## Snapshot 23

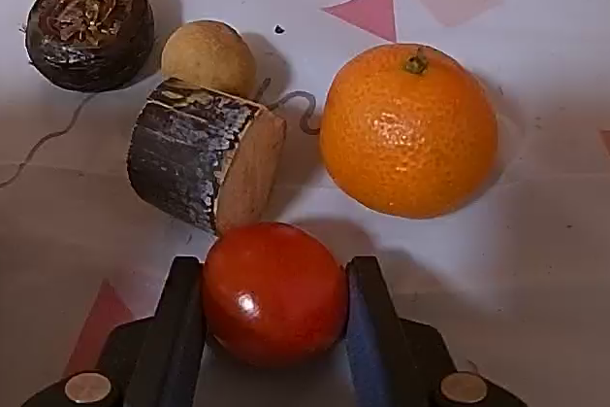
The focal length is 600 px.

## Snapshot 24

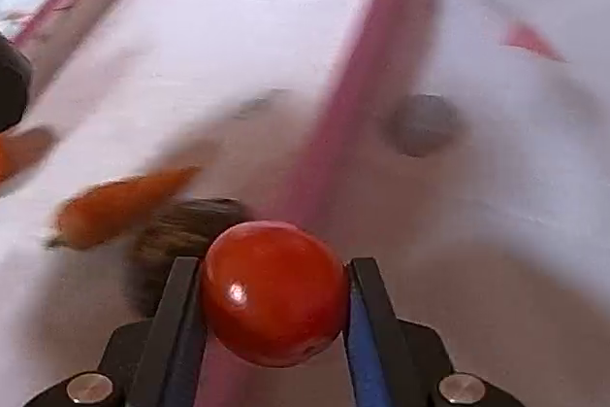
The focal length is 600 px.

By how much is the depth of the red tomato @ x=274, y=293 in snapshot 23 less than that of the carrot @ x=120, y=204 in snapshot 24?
0.109m

